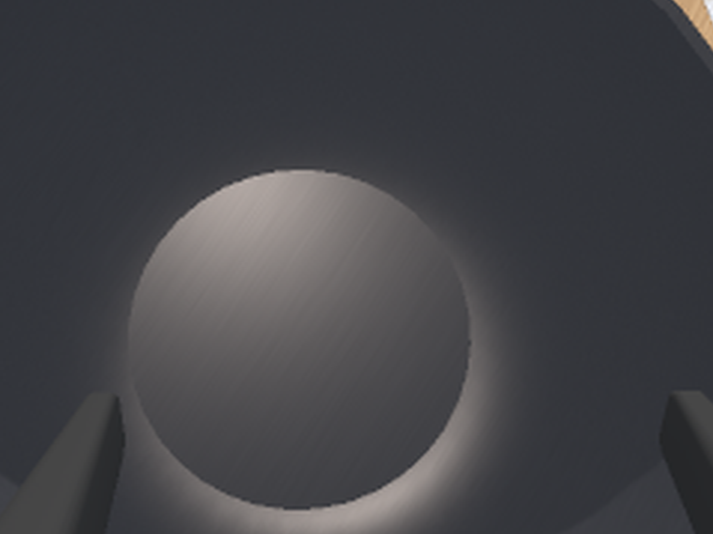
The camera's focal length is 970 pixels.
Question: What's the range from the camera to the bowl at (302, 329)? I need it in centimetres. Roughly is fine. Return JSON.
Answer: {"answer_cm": 23}

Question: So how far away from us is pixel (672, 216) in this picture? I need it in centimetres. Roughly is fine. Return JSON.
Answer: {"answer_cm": 20}

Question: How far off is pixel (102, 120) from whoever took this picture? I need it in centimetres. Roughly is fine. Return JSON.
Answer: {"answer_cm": 22}

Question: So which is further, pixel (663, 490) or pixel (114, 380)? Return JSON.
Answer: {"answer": "pixel (114, 380)"}

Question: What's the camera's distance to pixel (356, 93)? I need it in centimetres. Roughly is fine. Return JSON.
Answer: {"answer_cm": 23}

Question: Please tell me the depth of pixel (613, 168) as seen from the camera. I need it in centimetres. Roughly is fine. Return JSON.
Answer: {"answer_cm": 21}

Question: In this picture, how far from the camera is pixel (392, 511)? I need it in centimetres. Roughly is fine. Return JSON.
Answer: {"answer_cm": 22}

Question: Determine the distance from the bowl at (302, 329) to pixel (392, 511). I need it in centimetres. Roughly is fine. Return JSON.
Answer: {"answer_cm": 5}

